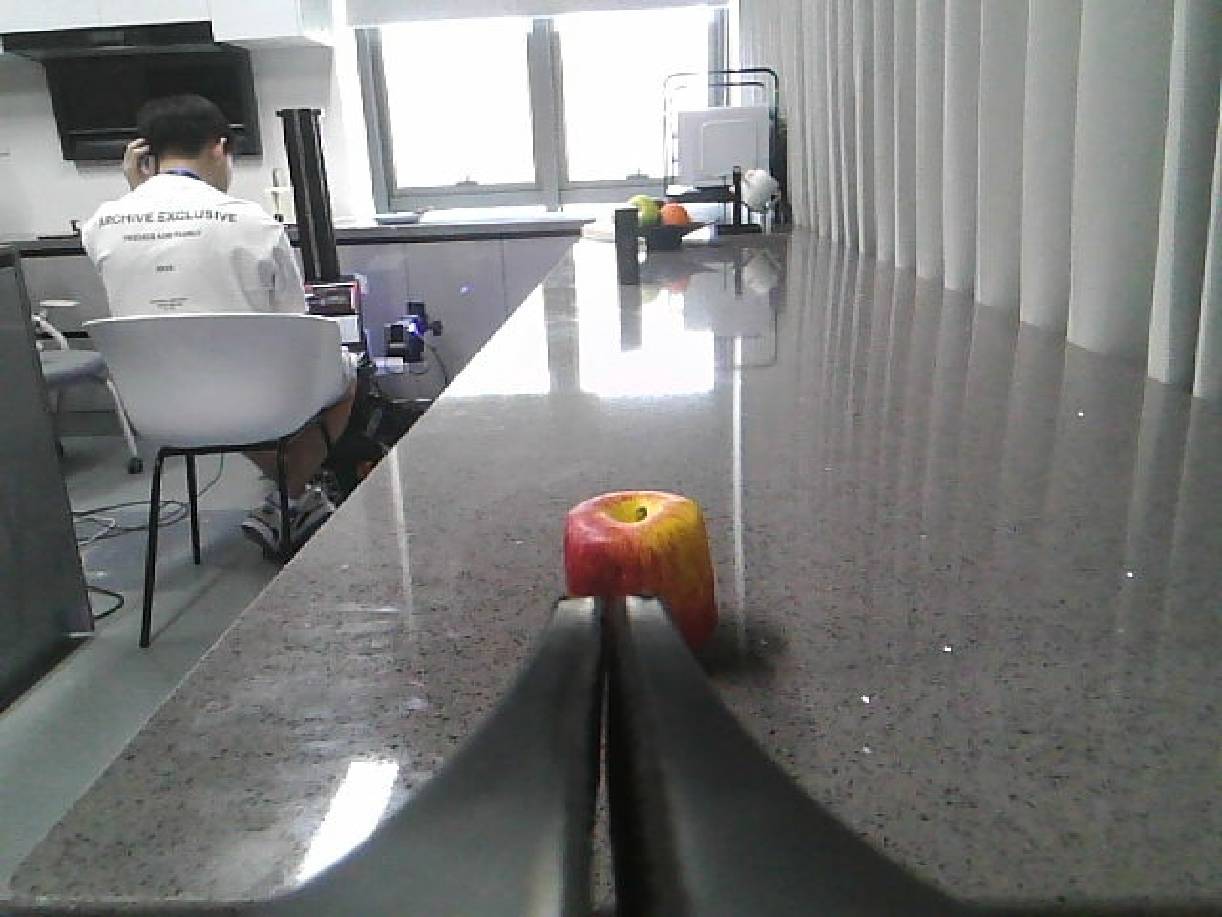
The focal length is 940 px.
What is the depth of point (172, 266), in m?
2.154
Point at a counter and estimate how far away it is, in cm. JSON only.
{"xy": [917, 572], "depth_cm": 48.4}
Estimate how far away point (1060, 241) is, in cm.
107.6
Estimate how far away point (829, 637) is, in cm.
42.3
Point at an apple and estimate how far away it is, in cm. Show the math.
Location: (638, 564)
Endpoints: (566, 568), (713, 568)
Apparent size = 713 - 566 = 147 px
True size ≈ 6.1 cm
Depth = focal length × true size / apparent size = 940 × 6.1 / 147 = 39.0 cm
